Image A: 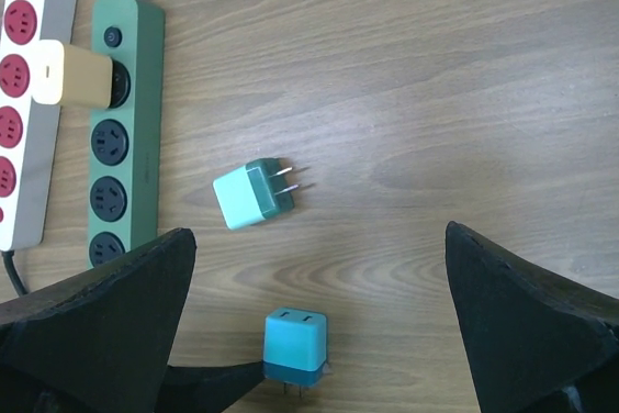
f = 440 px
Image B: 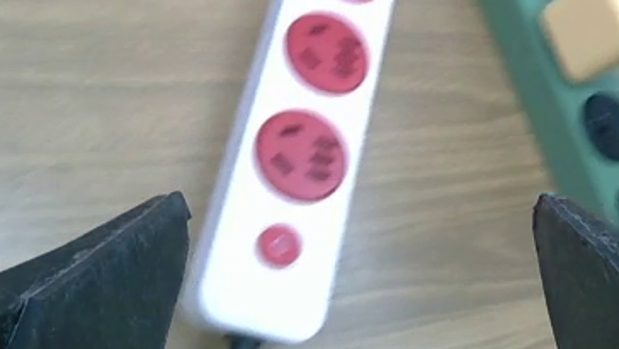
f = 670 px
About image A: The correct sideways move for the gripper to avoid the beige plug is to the right.
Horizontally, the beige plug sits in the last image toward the right.
